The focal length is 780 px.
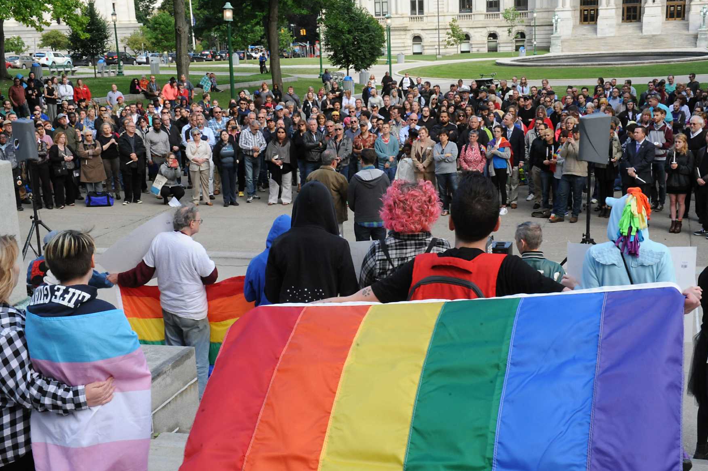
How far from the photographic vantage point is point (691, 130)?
608 inches

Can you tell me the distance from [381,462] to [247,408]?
2.29 feet

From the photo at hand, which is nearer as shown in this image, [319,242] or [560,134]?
[319,242]

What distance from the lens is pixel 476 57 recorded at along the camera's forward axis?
3000 inches

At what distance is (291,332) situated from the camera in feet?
13.3

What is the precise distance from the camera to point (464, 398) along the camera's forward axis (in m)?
3.49

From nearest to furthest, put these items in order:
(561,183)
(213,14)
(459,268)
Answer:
(459,268) → (561,183) → (213,14)

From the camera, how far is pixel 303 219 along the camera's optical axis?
19.4ft

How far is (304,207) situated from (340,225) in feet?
23.1

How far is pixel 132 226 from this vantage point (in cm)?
1661

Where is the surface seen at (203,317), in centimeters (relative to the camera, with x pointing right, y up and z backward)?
(-139, -76, -729)

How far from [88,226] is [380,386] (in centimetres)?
1365

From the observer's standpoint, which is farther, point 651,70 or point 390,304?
point 651,70

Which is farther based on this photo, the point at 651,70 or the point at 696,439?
the point at 651,70

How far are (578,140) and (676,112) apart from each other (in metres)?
9.58

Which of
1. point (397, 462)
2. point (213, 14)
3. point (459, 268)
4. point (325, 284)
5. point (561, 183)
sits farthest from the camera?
point (213, 14)

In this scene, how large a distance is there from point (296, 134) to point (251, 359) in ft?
47.8

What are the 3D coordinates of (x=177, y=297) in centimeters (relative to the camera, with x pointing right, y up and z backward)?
(-159, -56, -710)

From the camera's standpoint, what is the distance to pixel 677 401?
10.6 ft

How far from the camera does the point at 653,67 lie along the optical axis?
168 ft

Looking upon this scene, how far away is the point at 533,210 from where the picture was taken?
16573mm

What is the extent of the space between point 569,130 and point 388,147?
402 centimetres

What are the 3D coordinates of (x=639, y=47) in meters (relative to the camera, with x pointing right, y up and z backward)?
(27.45, 18.10, -75.11)
